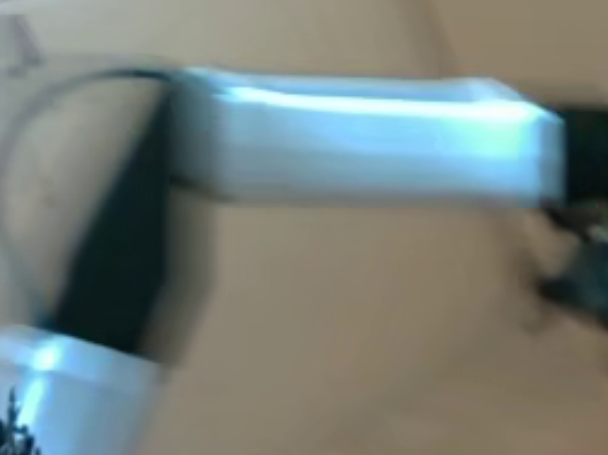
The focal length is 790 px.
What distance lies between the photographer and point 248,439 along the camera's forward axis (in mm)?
966

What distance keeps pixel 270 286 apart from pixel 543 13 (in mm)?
456

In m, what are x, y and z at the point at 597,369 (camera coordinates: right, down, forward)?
(0.296, 0.144, 0.769)

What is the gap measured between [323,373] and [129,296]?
61.9cm

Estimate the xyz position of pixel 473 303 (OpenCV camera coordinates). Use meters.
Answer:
(0.240, 0.107, 1.091)

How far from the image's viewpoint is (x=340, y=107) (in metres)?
0.406

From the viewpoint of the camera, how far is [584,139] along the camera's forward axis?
404 millimetres

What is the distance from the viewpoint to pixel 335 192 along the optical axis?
41.7 centimetres

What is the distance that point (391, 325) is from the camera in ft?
3.409

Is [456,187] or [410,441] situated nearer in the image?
[456,187]

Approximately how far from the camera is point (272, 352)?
3.208ft

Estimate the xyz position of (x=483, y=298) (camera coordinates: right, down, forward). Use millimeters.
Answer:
(255, 101, 1097)

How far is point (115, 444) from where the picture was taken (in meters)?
0.415

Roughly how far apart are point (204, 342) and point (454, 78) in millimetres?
465

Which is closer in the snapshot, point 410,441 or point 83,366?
point 83,366

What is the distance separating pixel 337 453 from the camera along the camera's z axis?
0.929 meters

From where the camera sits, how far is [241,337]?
0.964 meters

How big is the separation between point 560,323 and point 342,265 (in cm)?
28.3

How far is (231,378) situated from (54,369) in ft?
1.872

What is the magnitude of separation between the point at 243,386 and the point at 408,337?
227 mm
